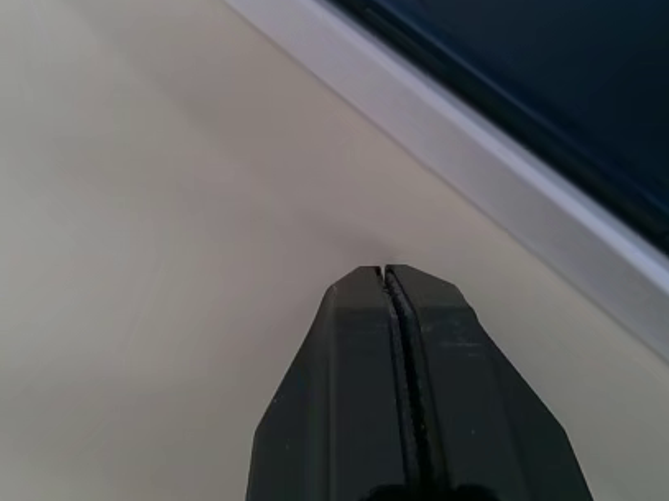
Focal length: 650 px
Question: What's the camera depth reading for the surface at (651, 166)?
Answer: Around 90 mm.

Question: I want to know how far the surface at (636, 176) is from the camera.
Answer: Close to 90 mm.

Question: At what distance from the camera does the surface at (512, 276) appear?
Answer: That's 99 mm.

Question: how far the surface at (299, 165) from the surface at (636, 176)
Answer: Around 51 mm.

